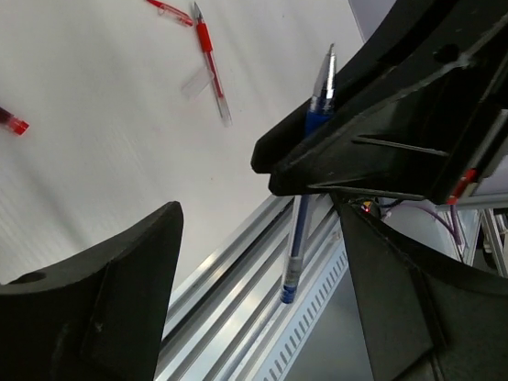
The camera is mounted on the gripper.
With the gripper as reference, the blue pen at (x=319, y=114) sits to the right.
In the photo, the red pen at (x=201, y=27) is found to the left of the gripper.
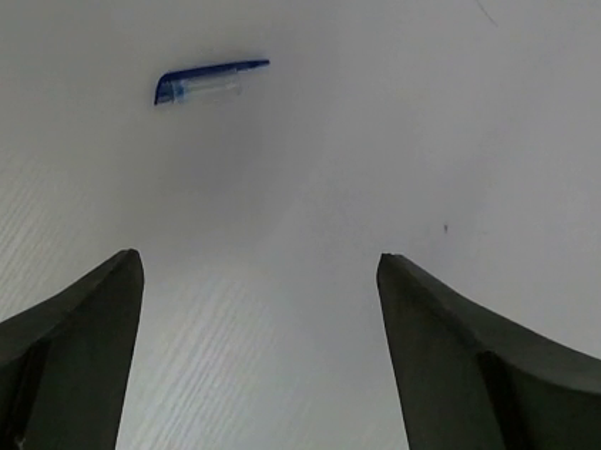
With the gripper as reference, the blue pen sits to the left.
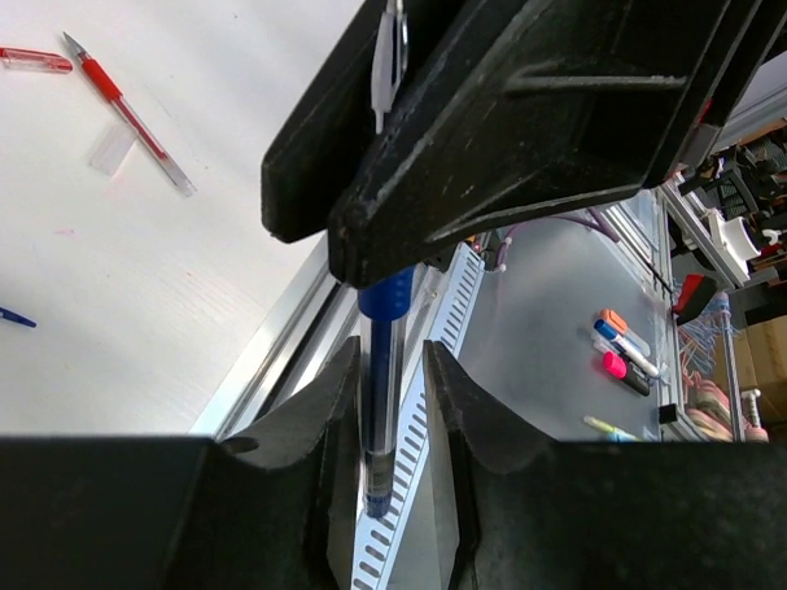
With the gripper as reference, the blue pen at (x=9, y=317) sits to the left.
